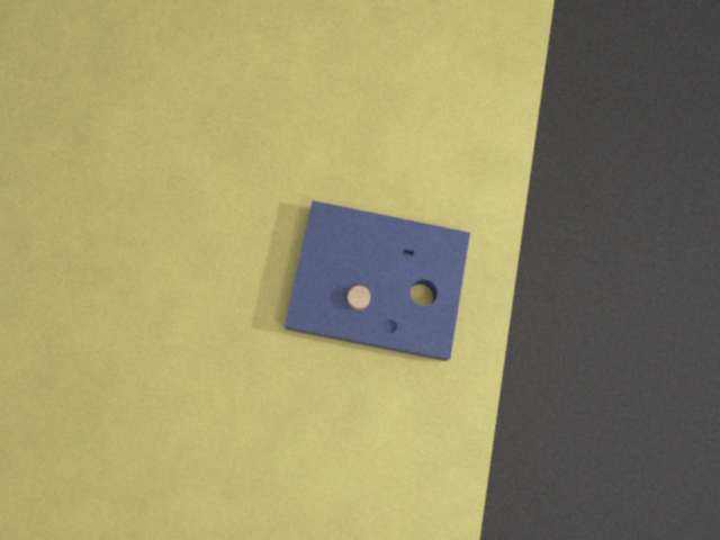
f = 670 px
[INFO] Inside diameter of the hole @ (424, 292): 32 mm
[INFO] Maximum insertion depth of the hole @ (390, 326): 6 mm
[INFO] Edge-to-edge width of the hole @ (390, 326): 17 mm
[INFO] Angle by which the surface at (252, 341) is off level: 0 deg
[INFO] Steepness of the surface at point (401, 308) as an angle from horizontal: 0 deg
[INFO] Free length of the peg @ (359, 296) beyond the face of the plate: 17 mm
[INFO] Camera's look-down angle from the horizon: 77 deg
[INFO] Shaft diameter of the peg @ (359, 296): 26 mm
